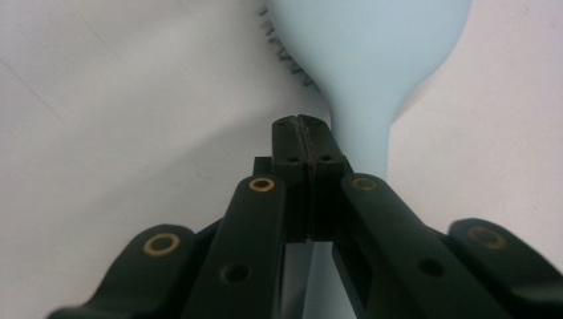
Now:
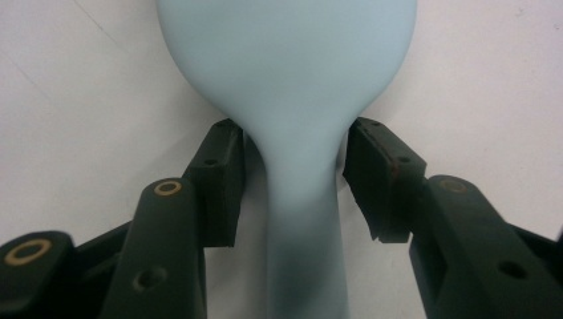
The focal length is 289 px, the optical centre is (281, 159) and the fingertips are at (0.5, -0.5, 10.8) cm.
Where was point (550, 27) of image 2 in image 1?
[547, 25]
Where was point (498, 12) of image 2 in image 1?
[508, 9]
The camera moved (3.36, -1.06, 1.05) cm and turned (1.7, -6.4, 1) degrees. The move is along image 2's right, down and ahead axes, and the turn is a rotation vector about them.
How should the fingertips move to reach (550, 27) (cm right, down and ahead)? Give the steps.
Match in image 1: (547, 25)
Lens distortion: small
Corrected for the turn = (547, 25) rotated by (-1.7, 6.4, -1) degrees = (606, 15)
Shift in x = 606 − 550 = 56 px
Pixels from centre = 606 − 281 = 325 px
Depth = (focal length × move right − pixels from centre × move ahead) / shift = (289 × 3.36 − 325 × 1.05) / 56 = (971.04 − 341.25) / 56 = 629.79 / 56 = 11.2 cm
Right of the camera = (x − centre x) × depth / focal length = (550 − 281) × 11.2 / 289 = 10.4 cm
Down from the camera = (y − centre y) × depth / focal length = (27 − 159) × 11.2 / 289 = -5.1 cm
From the fingertips = (right, down, depth) − fingertips = (10.4, -5.1, 11.2) − (0.5, -0.5, 10.8) = (9.9, -4.6, 0.4) cm
Is that point where the fingertips would close? no
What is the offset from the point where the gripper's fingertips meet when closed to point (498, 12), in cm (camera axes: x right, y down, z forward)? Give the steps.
Match in image 1: (508, 9)
Lens distortion: small
Corrected for the turn = (508, 9) rotated by (-1.7, 6.4, -1) degrees = (558, 1)
Shift in x = 558 − 498 = 60 px
Pixels from centre = 558 − 281 = 277 px
Depth = (focal length × move right − pixels from centre × move ahead) / shift = (289 × 3.36 − 277 × 1.05) / 60 = (971.04 − 290.85) / 60 = 680.19 / 60 = 11.3 cm
Right of the camera = (x − centre x) × depth / focal length = (498 − 281) × 11.3 / 289 = 8.5 cm
Down from the camera = (y − centre y) × depth / focal length = (12 − 159) × 11.3 / 289 = -5.7 cm
From the fingertips = (right, down, depth) − fingertips = (8.5, -5.7, 11.3) − (0.5, -0.5, 10.8) = (8.0, -5.2, 0.5) cm
Is that point where the fingertips would close? no
